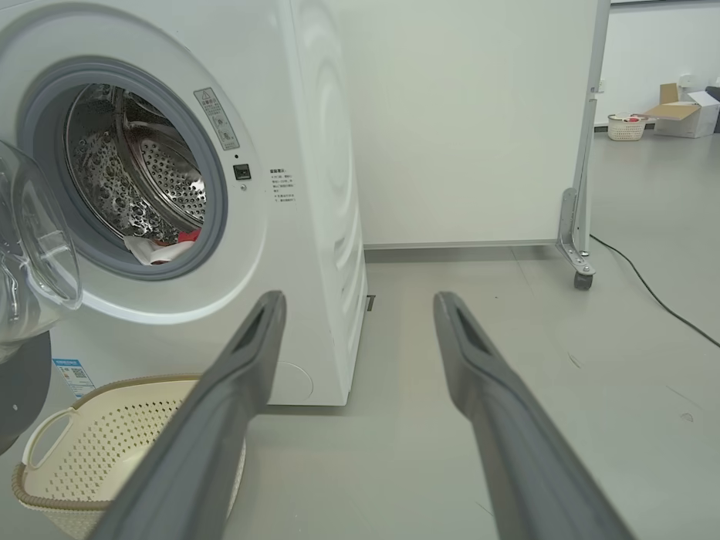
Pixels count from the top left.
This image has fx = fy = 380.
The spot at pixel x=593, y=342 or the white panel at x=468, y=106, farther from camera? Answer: white panel at x=468, y=106
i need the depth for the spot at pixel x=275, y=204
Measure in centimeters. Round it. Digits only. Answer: 53
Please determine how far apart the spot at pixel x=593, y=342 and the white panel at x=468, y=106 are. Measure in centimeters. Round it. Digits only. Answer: 66
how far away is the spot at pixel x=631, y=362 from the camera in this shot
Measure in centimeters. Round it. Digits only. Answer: 80
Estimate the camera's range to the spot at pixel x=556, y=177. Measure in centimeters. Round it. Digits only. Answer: 110
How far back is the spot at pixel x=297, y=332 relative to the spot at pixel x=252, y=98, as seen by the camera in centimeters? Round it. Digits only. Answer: 16
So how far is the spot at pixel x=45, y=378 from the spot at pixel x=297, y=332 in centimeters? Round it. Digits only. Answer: 34
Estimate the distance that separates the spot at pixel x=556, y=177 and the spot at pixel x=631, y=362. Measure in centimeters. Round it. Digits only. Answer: 54
